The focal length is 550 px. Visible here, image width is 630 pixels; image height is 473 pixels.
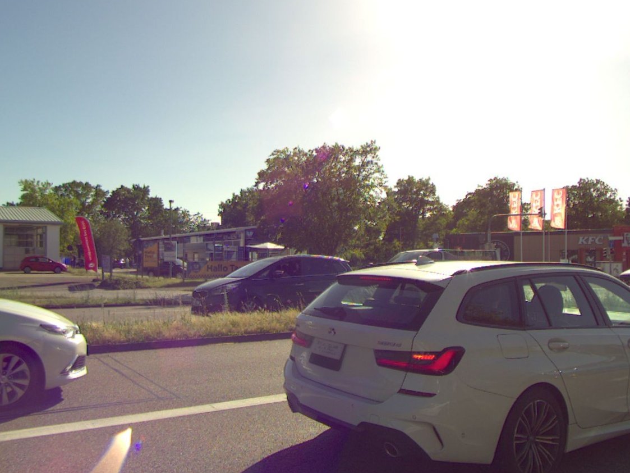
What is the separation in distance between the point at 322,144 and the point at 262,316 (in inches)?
945

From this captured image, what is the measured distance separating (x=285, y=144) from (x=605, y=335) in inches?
1103

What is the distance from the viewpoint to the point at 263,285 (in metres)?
12.7

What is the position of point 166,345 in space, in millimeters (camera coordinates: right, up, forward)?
(-2376, -1675, 8608)

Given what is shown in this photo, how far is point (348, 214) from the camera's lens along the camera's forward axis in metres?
32.1

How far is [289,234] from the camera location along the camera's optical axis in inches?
1276

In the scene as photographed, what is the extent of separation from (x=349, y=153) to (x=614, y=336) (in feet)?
94.1

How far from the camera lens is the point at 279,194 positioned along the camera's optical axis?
34515 millimetres

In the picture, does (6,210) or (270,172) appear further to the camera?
(6,210)

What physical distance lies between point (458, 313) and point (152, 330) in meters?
6.45

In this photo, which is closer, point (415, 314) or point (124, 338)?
point (415, 314)

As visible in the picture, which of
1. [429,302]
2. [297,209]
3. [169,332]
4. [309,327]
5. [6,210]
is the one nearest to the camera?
[429,302]

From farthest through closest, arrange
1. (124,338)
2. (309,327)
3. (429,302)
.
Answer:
(124,338)
(309,327)
(429,302)

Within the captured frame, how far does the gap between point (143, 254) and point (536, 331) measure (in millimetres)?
33061

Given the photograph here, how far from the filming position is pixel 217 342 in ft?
29.6

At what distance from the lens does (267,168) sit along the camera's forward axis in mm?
31176

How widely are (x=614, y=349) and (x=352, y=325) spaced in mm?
2089

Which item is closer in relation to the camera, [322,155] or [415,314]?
[415,314]

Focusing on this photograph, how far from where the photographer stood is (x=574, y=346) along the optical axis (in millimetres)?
4117

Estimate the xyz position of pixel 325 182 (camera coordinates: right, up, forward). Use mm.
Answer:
(502, 2901, 31060)

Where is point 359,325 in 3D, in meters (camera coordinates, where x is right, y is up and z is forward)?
(0.28, -0.56, 3.64)

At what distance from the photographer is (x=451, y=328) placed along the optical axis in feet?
11.8

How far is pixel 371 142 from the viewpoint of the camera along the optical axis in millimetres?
34113
